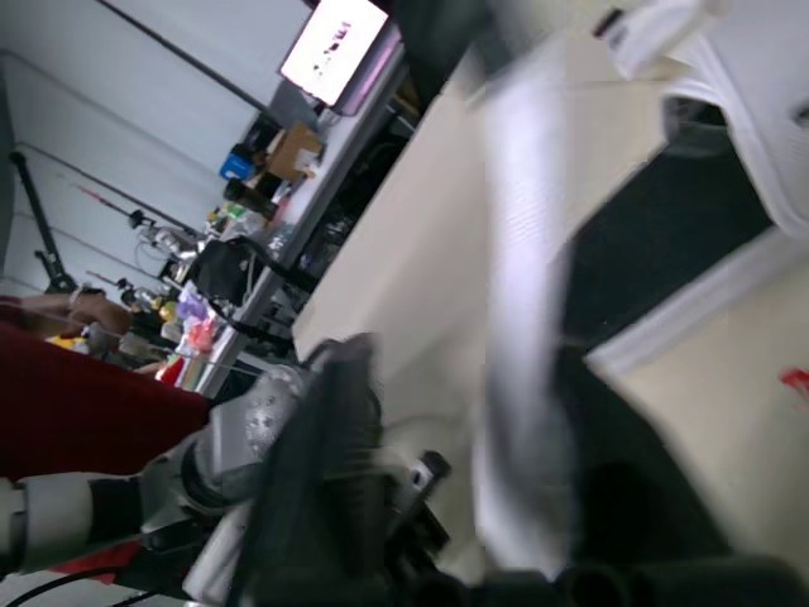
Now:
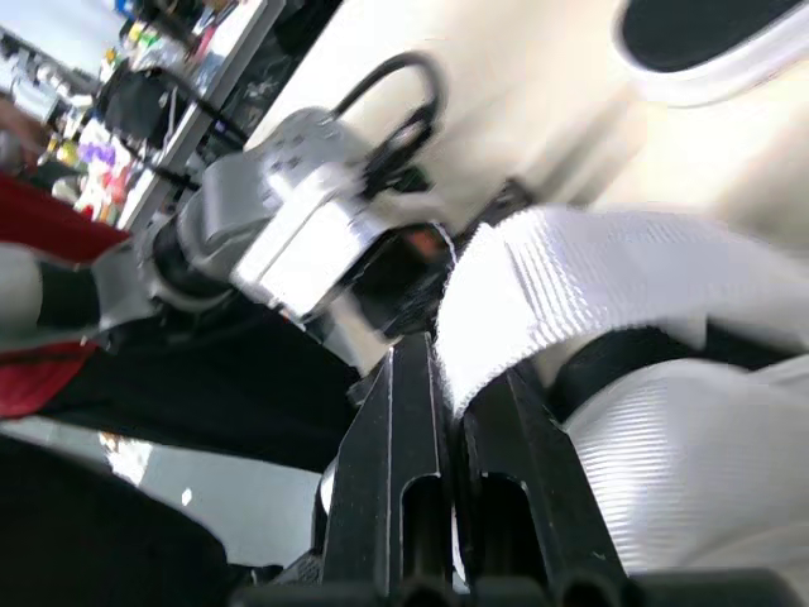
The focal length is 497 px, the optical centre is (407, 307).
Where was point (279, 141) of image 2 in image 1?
[267, 398]
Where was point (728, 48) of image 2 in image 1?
[620, 330]
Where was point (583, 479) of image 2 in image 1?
on the gripper
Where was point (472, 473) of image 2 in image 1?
on the gripper
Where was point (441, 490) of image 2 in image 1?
on the gripper
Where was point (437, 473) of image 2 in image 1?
on the gripper
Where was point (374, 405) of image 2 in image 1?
on the gripper
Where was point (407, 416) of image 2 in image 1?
on the gripper
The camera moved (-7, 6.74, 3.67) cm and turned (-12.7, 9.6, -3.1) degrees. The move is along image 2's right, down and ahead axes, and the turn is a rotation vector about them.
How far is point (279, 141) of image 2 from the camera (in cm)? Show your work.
Same point in image 1: (267, 398)
Lens distortion: small
With the camera's turn undone = (267, 398) rotated by (12.7, -9.6, 3.1) degrees = (172, 278)
Shift in y = 278 - 141 = 137 px
Pixels from centre = 278 - 307 = -29 px
Depth = (focal length * move down - pixels from centre * move ahead) / shift = (497 * 6.74 - (-29) * 3.67) / 137 = (3349.78 - (-106.43)) / 137 = 3456.21 / 137 = 25.2 cm
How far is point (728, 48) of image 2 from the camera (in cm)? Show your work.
Same point in image 1: (620, 330)
Lens distortion: small
With the camera's turn undone = (620, 330) rotated by (12.7, -9.6, 3.1) degrees = (530, 229)
Shift in x = 530 - 728 = -198 px
Pixels from centre = 530 - 407 = 123 px
Depth = (focal length * move right - pixels from centre * move ahead) / shift = (497 * (-7) - 123 * 3.67) / (-198) = (-3479 - 451.41) / (-198) = -3930.41 / (-198) = 19.9 cm
